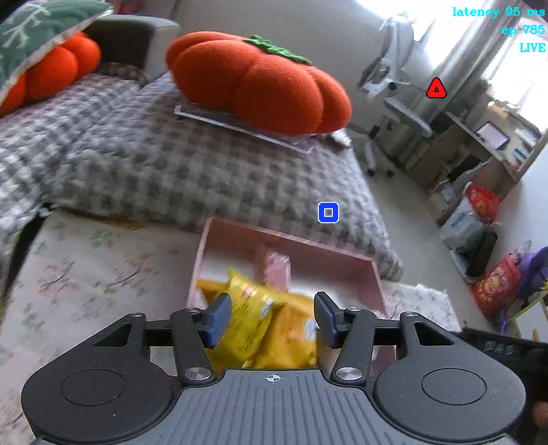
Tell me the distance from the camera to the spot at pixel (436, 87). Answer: Roughly 162.1 centimetres
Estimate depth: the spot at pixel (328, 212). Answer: Roughly 38.0 centimetres
